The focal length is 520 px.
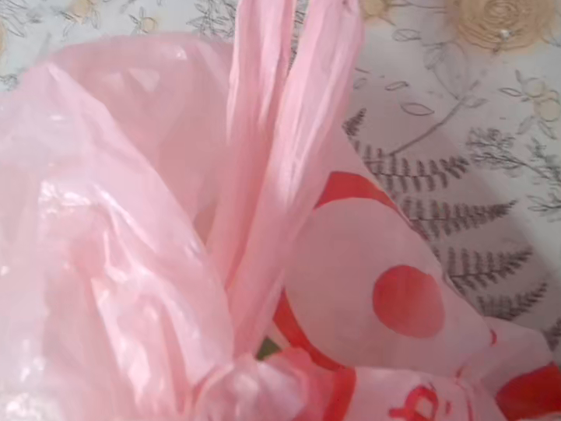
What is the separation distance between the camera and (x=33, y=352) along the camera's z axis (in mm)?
98

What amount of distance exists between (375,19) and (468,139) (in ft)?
0.218

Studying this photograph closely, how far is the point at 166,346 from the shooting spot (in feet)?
0.305

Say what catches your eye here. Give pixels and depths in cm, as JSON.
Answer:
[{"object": "knot", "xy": [246, 390], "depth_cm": 8.8}, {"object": "pink bag", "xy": [85, 244], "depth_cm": 10.4}]

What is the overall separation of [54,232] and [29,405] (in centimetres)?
3.3

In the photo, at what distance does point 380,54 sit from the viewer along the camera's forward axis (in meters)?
0.247

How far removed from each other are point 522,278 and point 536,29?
0.101 m

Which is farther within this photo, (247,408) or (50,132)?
(50,132)

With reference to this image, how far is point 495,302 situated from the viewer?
0.220 m

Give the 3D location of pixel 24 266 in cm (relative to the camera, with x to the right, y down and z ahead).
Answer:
(-5.6, 1.2, 10.7)

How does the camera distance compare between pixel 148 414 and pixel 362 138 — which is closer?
pixel 148 414

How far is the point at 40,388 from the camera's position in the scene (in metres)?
0.097

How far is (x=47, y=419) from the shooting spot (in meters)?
0.095

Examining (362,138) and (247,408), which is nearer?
(247,408)

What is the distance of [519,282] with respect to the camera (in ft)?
0.725

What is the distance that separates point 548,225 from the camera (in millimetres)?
226

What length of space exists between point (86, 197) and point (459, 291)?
160 millimetres

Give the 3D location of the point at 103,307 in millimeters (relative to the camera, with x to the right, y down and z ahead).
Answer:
(-35, 18, 99)
